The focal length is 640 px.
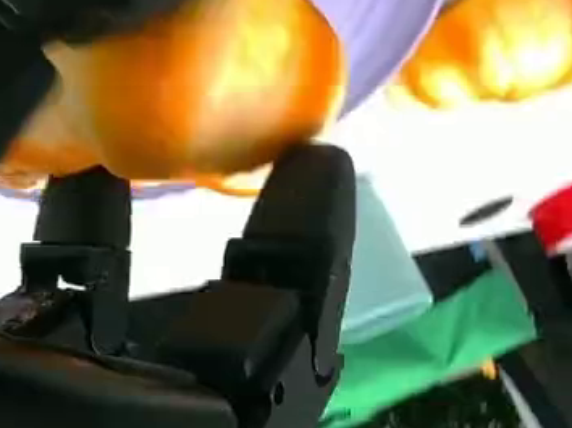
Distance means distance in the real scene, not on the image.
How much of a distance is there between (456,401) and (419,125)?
4.049 metres

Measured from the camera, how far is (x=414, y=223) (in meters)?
0.585

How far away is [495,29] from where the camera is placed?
0.275 metres

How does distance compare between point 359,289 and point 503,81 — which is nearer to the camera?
point 503,81

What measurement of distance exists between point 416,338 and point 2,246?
752mm

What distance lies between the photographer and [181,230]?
41.2 cm

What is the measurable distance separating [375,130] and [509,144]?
0.497 ft

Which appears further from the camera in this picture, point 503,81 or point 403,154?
point 403,154

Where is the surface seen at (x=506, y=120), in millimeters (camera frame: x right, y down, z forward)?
(149, -63, 442)

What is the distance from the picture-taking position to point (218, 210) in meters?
0.407

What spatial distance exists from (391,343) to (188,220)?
2.082 ft

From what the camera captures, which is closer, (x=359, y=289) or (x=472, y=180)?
(x=359, y=289)

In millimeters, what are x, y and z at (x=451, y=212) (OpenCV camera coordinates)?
(151, -1, 592)

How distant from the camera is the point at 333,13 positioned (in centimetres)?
26.2

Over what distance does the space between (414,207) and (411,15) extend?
0.305 metres

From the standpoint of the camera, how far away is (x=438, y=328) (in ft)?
3.262

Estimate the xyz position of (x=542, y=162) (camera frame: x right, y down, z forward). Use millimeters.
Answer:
(215, -43, 549)

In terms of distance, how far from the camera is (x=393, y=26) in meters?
0.261

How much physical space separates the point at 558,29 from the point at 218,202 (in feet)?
0.684

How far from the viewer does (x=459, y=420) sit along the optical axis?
408.5cm

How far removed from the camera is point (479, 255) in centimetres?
108.5

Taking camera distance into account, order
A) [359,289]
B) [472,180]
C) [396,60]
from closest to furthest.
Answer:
[396,60] → [359,289] → [472,180]

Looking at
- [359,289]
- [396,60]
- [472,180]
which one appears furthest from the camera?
[472,180]
